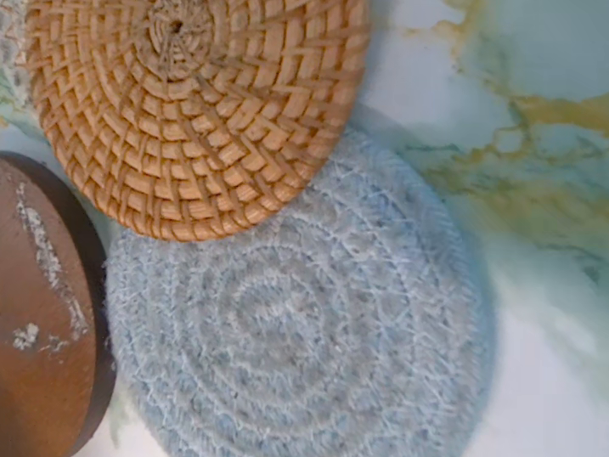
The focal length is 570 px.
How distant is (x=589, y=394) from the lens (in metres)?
0.133

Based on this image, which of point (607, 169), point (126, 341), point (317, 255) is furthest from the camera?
point (126, 341)

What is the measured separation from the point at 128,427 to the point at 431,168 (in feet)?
0.404

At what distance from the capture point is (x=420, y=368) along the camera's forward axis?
14.5cm

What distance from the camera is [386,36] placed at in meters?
0.138

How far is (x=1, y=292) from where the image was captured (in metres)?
0.183

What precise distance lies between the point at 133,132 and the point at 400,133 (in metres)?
0.072

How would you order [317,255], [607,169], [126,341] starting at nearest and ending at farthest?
[607,169] < [317,255] < [126,341]

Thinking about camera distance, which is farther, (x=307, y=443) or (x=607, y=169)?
(x=307, y=443)

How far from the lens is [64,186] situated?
0.595 feet

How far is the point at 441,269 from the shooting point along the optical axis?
139mm

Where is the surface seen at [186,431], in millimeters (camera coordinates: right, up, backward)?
(-36, -57, -173)

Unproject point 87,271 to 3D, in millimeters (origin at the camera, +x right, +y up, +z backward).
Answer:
(-67, -12, -172)

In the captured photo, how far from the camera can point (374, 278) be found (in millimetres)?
145

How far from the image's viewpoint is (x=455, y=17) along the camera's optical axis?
13.2 centimetres

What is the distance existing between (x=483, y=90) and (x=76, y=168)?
0.112m

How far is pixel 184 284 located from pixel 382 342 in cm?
5.8

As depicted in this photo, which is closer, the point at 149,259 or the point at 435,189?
the point at 435,189

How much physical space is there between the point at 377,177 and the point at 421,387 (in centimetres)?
4.9

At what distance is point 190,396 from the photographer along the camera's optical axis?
0.170 meters

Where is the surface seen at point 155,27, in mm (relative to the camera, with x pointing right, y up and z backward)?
(-40, 51, -147)

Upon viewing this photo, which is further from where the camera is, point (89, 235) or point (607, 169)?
point (89, 235)
